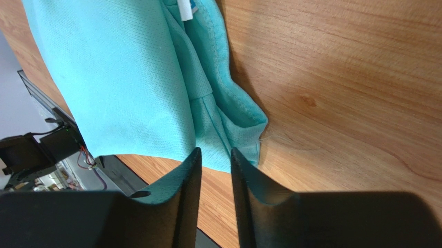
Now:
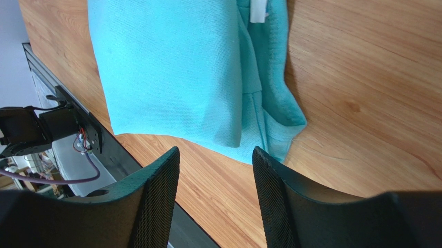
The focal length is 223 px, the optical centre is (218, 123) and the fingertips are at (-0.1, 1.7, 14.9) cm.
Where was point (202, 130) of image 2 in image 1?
[159, 146]
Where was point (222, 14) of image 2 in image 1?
[139, 20]
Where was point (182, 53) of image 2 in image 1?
[121, 70]
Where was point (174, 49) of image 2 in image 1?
[113, 65]
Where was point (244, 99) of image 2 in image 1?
[194, 106]
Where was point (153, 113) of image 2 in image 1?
[115, 133]
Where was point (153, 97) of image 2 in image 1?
[112, 117]
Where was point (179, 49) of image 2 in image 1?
[116, 65]
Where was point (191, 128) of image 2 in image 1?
[149, 145]
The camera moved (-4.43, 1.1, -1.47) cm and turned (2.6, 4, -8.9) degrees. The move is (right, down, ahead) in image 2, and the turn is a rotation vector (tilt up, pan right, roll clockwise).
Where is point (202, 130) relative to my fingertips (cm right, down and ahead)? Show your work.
Same point in image 1: (159, 146)
Lens distortion: small
With the camera's turn undone = (159, 146) rotated by (-2.6, -4, 8.9) degrees = (138, 146)
Shift in x = 138 - 202 = -64 px
Pixels from centre = 138 - 218 = -80 px
Depth = (focal length * move right - pixels from centre * move ahead) / shift = (223 * (-4.43) - (-80) * (-1.47)) / (-64) = (-987.89 - 117.6) / (-64) = -1105.49 / (-64) = 17.3 cm
Right of the camera = (x - centre x) * depth / focal length = (202 - 218) * 17.3 / 223 = -1.2 cm
Down from the camera = (y - centre y) * depth / focal length = (130 - 123) * 17.3 / 223 = 0.5 cm
From the fingertips = (right, down, depth) - fingertips = (-1.2, 0.5, 17.3) - (-0.1, 1.7, 14.9) = (-1.1, -1.2, 2.4) cm
Is that point where the fingertips would close? no
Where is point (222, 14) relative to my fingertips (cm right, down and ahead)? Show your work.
Same point in image 1: (139, 20)
Lens distortion: small
With the camera's turn undone = (139, 20) rotated by (-2.6, -4, 8.9) degrees = (139, 18)
Shift in x = 139 - 222 = -83 px
Pixels from centre = 139 - 218 = -79 px
Depth = (focal length * move right - pixels from centre * move ahead) / shift = (223 * (-4.43) - (-79) * (-1.47)) / (-83) = (-987.89 - 116.13) / (-83) = -1104.02 / (-83) = 13.3 cm
Right of the camera = (x - centre x) * depth / focal length = (222 - 218) * 13.3 / 223 = 0.2 cm
Down from the camera = (y - centre y) * depth / focal length = (14 - 123) * 13.3 / 223 = -6.5 cm
From the fingertips = (right, down, depth) - fingertips = (0.2, -6.5, 13.3) - (-0.1, 1.7, 14.9) = (0.3, -8.2, -1.6) cm
Is that point where the fingertips would close? no
